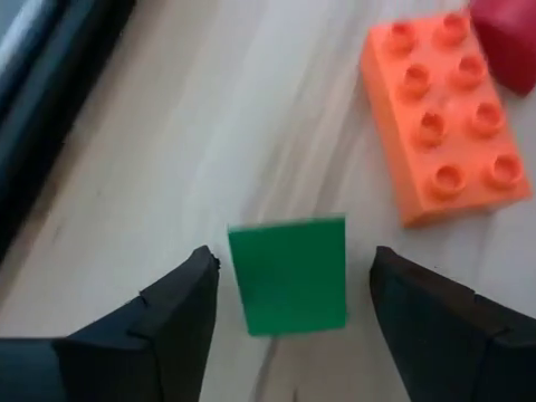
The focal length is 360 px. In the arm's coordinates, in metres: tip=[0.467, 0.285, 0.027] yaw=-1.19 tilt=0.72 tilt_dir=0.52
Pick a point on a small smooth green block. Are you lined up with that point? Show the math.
Small smooth green block: pixel (290, 275)
Spot straight below the gripper: (292, 267)
Gap right in the image ≈ 0.000 m
Gap up in the image ≈ -0.005 m
Image right, in the arm's axes = (cos(yaw), sin(yaw)) = (cos(-1.19), sin(-1.19)) = (0.372, -0.928)
Image up, in the arm's axes = (-sin(yaw), cos(yaw)) = (0.928, 0.372)
Move = gap right * image right + gap up * image up = 0.000 * (0.372, -0.928) + (-0.005) * (0.928, 0.372) = (-0.005, -0.002) m
New position = tip + move = (0.467, 0.285) + (-0.005, -0.002) = (0.462, 0.283) m
Distance to move = sqrt((-0.005)^2 + (-0.002)^2) = 0.005 m
Lined up (within 0.02 m)? 0.005 < 0.02, so yes
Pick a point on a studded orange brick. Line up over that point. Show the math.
Studded orange brick: pixel (447, 117)
Spot straight below the gripper: (292, 267)
Gap right in the image ≈ 0.045 m
Gap up in the image ≈ 0.036 m
Image right, in the arm's axes = (cos(yaw), sin(yaw)) = (cos(-1.19), sin(-1.19)) = (0.372, -0.928)
Image up, in the arm's axes = (-sin(yaw), cos(yaw)) = (0.928, 0.372)
Move = gap right * image right + gap up * image up = 0.045 * (0.372, -0.928) + 0.036 * (0.928, 0.372) = (0.050, -0.028) m
New position = tip + move = (0.467, 0.285) + (0.050, -0.028) = (0.517, 0.257) m
Distance to move = sqrt(0.050^2 + (-0.028)^2) = 0.057 m
Lined up already (within 0.02 m)? 0.057 >= 0.02, so no
